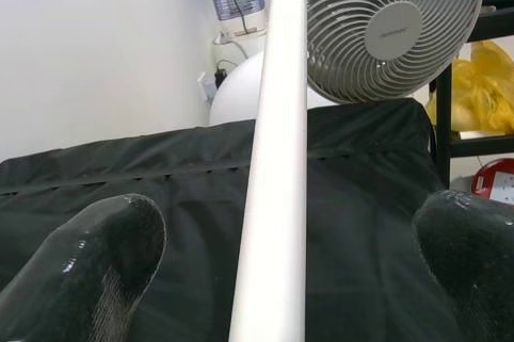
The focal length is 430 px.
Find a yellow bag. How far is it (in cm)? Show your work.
Location: (496, 99)
Opposite edges: (500, 131), (502, 49)
Size in the image = sqrt((502 - 500)^2 + (131 - 49)^2) = 82 px
Actual size ≈ 18.9 cm
Distance from the camera = focal length * actual size / size in the image = 430 * 18.9 / 82 = 99.1 cm
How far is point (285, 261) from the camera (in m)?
0.196
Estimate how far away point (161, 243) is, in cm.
10.3
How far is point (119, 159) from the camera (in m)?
0.560
